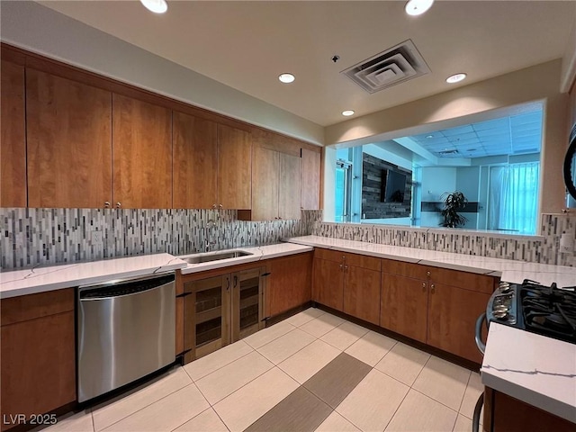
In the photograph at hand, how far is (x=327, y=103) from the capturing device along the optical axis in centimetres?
297

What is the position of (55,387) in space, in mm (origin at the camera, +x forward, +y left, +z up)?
(1566, 1496, -1103)

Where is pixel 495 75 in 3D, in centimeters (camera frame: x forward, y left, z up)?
(227, -193, 131)

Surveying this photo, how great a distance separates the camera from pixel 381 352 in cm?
240

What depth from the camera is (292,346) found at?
2.48m

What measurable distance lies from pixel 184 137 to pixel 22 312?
67.8 inches

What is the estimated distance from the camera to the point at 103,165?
1912 millimetres

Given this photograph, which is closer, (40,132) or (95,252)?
(40,132)

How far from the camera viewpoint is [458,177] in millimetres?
7090

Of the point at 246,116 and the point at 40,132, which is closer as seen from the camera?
the point at 40,132

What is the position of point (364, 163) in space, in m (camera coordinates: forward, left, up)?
(5.16, -1.63, 1.12)

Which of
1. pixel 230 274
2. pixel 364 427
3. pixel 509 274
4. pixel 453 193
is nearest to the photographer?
pixel 364 427

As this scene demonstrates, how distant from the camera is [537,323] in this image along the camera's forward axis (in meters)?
1.00

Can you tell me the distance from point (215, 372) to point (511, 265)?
2.75 meters

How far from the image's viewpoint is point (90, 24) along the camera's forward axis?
1775mm

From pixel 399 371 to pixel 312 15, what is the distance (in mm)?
2854

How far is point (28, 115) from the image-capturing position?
1.60 m

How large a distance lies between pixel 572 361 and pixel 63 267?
283 centimetres

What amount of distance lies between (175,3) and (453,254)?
324 centimetres

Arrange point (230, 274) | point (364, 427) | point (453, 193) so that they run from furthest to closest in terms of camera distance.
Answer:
1. point (453, 193)
2. point (230, 274)
3. point (364, 427)

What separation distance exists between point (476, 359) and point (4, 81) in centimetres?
401

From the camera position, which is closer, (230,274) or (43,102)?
(43,102)

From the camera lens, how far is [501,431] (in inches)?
29.2
